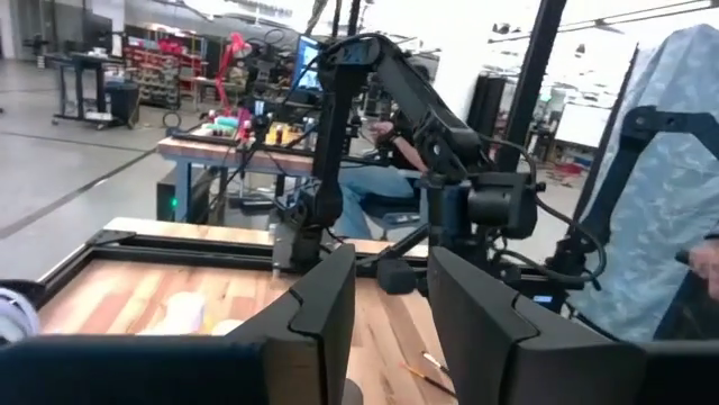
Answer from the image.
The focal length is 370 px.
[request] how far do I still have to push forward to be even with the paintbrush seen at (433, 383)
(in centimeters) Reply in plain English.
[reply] The paintbrush seen at (433, 383): 28.0 cm.
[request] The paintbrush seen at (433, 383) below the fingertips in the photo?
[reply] Yes.
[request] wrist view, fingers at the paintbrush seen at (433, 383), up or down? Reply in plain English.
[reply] That's a move down.
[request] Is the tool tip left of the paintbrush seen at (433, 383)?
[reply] yes
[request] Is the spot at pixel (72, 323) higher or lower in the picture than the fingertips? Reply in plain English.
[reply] The spot at pixel (72, 323) is lower in the picture.
